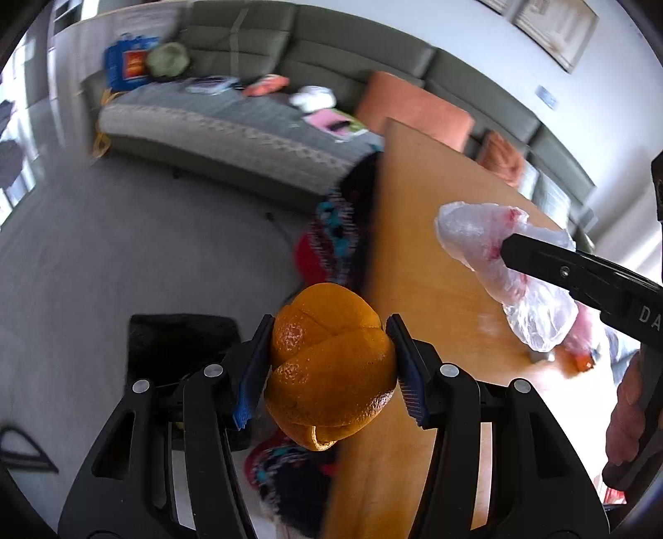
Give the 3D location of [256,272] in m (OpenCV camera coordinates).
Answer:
(-0.303, 0.029, 0.977)

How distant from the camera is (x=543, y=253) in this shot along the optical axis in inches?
3.39

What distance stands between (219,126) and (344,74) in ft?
2.296

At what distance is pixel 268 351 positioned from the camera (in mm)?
95

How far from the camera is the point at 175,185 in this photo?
1.086 meters

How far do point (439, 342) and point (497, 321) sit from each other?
10.9 cm

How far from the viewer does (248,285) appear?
3.071ft

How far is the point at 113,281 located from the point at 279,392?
1.078 meters

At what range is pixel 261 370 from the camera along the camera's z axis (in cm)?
8.6

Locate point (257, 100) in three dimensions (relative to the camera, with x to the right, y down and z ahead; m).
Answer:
(-0.344, -0.747, 0.952)

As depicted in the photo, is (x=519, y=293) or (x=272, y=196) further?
(x=272, y=196)

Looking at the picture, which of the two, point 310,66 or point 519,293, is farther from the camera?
point 310,66

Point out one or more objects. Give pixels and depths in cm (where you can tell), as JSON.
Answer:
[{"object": "orange peel", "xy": [329, 372], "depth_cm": 8.0}, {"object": "crumpled clear plastic bag", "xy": [497, 257]}, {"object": "wooden table", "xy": [431, 231]}]

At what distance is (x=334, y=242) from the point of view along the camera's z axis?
28.00 inches

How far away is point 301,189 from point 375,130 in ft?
1.613

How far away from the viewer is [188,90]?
0.855 m

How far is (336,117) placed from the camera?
3.247 feet

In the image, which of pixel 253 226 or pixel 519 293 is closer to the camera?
pixel 519 293
